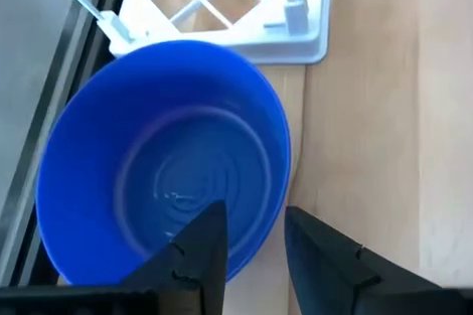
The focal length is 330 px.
In the eye-in-hand camera, how far vertically is the white rack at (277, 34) from the gripper's approach line (cm)? No need to be exact. Digits only. Use signs: + is up. 6
the move, not forward, that aims the claw at the blue bowl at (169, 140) (cm)? No need to be exact. Digits only. Positive means right and up. -4, 0
Tell me whether the white rack sits left of the fingers. nope
